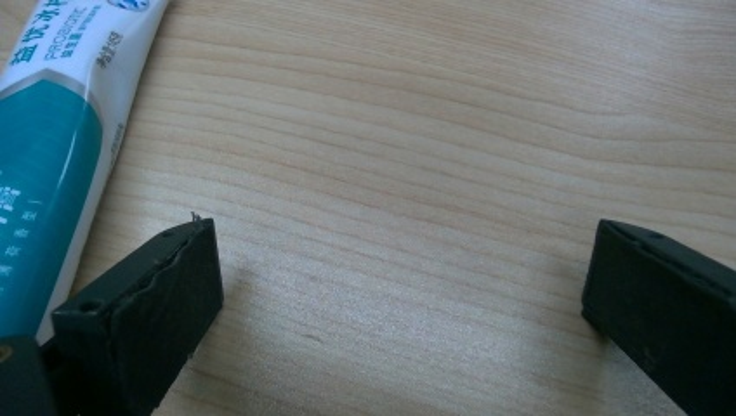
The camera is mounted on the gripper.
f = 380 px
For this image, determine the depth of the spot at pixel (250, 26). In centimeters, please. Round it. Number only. 14
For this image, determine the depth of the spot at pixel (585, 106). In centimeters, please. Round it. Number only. 13
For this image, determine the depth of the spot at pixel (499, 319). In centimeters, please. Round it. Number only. 9
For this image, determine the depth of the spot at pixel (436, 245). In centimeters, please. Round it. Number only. 10
